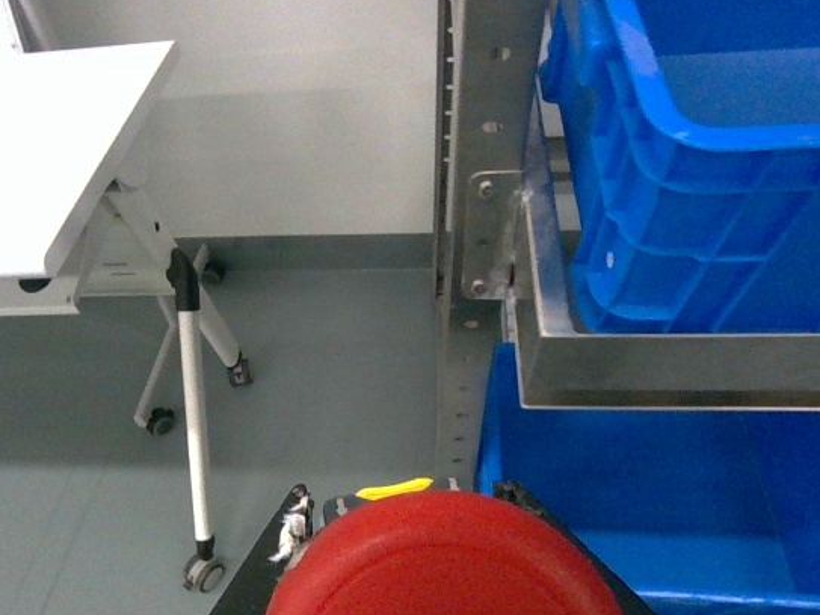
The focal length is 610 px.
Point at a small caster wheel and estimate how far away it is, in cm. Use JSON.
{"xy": [203, 573], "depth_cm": 104.3}
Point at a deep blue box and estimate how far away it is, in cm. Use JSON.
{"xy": [681, 173], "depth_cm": 27.9}
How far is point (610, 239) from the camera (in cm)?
35.5
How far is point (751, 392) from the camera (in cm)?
42.1
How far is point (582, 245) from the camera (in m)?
0.400
